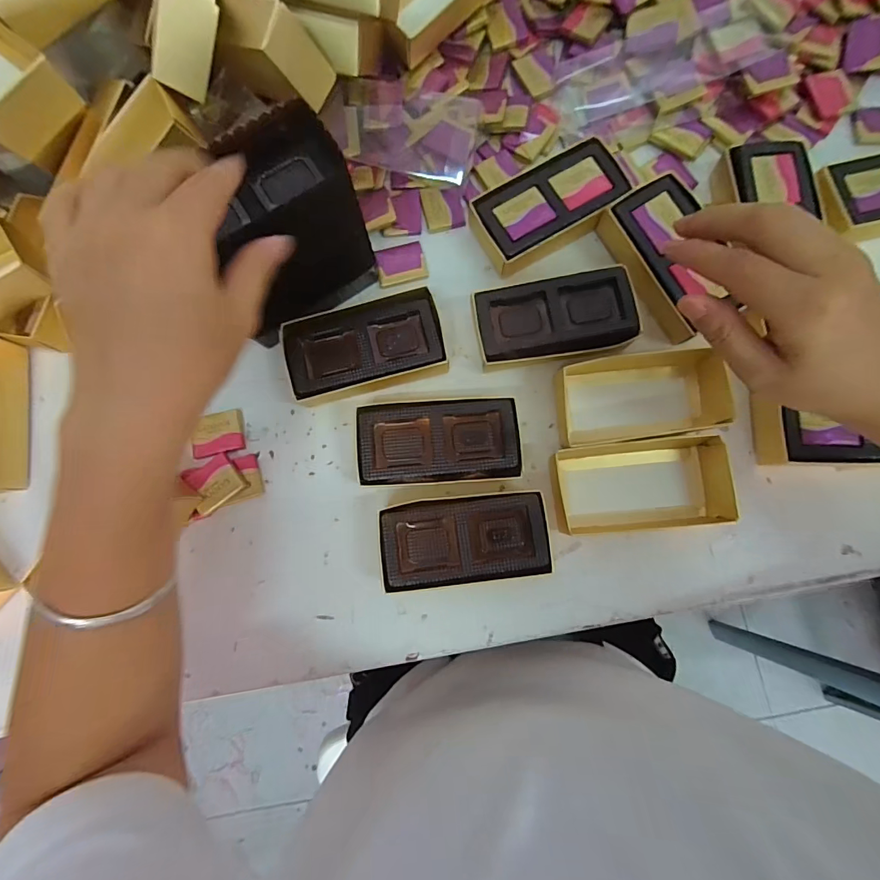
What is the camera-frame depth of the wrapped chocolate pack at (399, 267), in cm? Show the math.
Edge pixels: (377, 270), (425, 259)
Physical size across the line of sight ≈ 4.0 cm
Size in the image = sqrt((425 - 377)^2 + (270 - 259)^2) = 49 px
Focal length ≈ 430 px
Depth = focal length * physical size / size in the image = 430 * 4.0 / 49 = 35.1 cm
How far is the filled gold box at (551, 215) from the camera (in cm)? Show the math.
Edge pixels: (480, 244), (620, 167)
Physical size across the line of sight ≈ 12.5 cm
Size in the image = sqrt((620 - 480)^2 + (244 - 167)^2) = 160 px
Depth = focal length * physical size / size in the image = 430 * 12.5 / 160 = 33.6 cm
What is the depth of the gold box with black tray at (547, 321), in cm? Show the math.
Edge pixels: (477, 331), (636, 304)
Physical size across the line of sight ≈ 11.9 cm
Size in the image = sqrt((636 - 477)^2 + (331 - 304)^2) = 161 px
Depth = focal length * physical size / size in the image = 430 * 11.9 / 161 = 31.8 cm
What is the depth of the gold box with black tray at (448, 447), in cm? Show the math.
Edge pixels: (356, 446), (519, 437)
Physical size across the line of sight ≈ 12.0 cm
Size in the image = sqrt((519 - 356)^2 + (446 - 437)^2) = 163 px
Depth = focal length * physical size / size in the image = 430 * 12.0 / 163 = 31.7 cm
